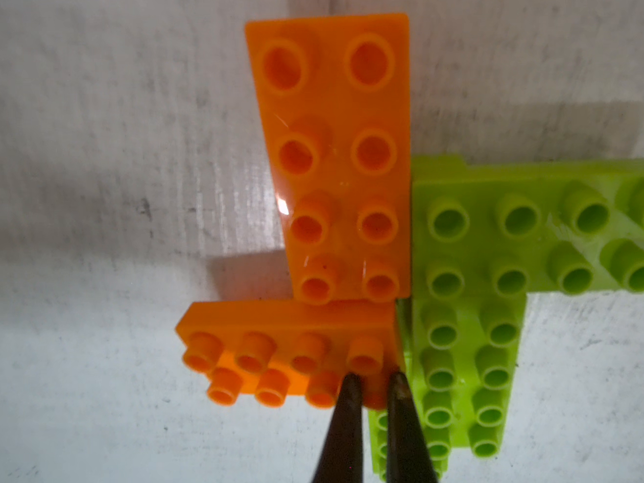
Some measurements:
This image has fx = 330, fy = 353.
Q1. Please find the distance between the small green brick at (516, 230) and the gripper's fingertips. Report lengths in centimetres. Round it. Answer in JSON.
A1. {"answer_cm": 6}

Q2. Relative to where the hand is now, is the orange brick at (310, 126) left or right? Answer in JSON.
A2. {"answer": "left"}

